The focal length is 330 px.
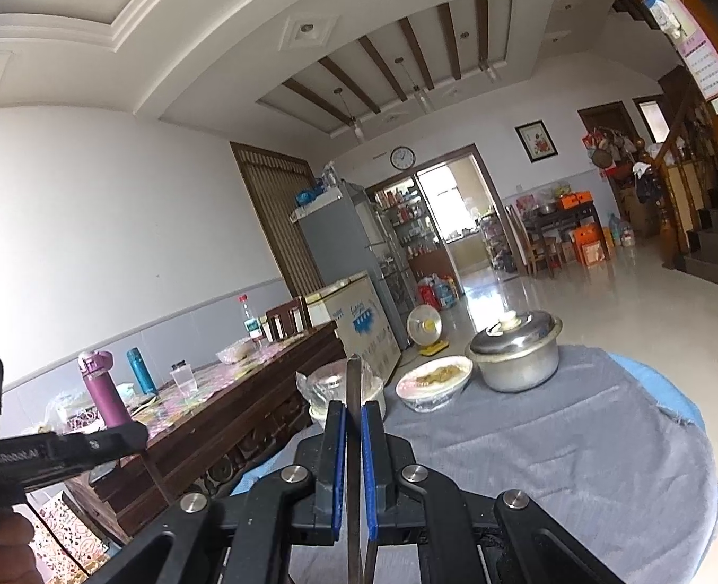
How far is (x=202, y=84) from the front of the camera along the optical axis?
1.892 metres

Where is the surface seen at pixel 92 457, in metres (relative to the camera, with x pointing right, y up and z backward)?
(-0.150, -0.088, -0.118)

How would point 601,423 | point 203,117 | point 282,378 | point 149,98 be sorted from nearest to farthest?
point 601,423, point 282,378, point 149,98, point 203,117

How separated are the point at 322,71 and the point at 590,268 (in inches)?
141.41

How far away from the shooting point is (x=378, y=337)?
262.9cm

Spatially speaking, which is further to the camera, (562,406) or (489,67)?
(489,67)

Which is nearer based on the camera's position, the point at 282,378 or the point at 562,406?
the point at 562,406

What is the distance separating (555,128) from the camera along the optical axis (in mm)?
3715

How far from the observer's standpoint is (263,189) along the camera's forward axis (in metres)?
3.076

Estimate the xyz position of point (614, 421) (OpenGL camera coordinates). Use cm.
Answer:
(39.1, -18.2, -35.2)

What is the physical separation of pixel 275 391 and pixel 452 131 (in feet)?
15.169

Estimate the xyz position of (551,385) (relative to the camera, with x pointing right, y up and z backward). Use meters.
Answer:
(0.380, -0.173, -0.539)

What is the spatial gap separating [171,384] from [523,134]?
5021 millimetres

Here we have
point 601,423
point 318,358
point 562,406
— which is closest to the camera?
point 601,423

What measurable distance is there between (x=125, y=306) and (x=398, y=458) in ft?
5.989

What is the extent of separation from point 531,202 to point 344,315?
340.2 cm

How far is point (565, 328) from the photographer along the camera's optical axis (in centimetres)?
210.0

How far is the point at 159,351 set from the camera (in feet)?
5.004

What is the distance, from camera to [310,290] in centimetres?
316.7

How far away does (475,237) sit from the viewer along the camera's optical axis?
4892mm

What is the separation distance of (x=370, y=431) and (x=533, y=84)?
17.858 feet

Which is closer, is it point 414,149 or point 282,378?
point 282,378

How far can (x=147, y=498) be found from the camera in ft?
1.344
